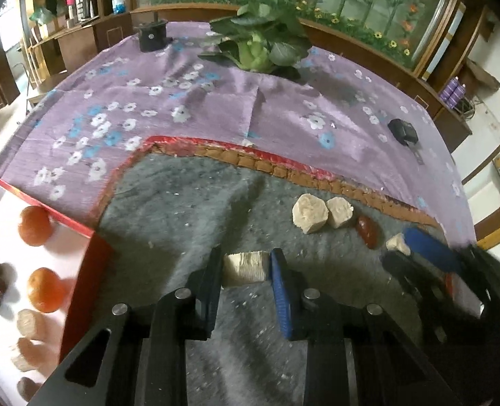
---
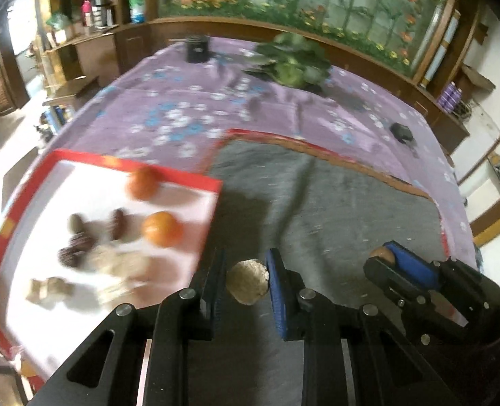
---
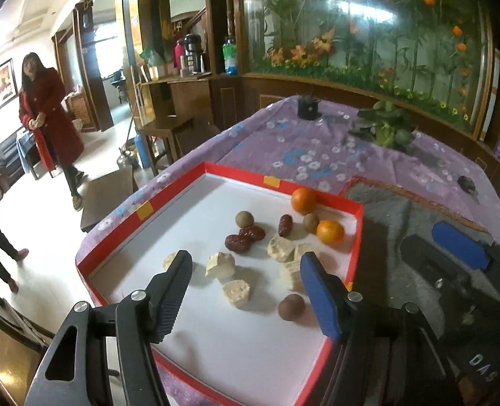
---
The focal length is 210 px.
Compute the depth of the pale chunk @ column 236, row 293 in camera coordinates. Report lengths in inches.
7 inches

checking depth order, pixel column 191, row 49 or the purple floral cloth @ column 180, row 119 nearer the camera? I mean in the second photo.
the purple floral cloth @ column 180, row 119

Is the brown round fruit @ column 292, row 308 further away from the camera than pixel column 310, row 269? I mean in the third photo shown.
yes

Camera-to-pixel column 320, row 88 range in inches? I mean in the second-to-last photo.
16 inches

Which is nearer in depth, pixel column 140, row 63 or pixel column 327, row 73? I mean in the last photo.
pixel column 327, row 73

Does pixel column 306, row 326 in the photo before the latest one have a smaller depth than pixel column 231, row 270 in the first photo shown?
yes

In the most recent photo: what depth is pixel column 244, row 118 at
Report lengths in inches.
63 inches

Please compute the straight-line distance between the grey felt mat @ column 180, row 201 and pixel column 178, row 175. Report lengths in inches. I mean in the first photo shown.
1 inch

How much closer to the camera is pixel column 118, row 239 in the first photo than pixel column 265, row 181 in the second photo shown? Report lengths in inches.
4 inches

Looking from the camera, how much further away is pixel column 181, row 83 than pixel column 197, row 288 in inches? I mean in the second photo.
10 inches

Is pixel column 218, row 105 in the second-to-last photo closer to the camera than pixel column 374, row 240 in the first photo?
no

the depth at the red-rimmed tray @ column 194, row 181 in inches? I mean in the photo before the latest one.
8 inches

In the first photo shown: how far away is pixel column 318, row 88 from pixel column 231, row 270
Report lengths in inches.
13 inches

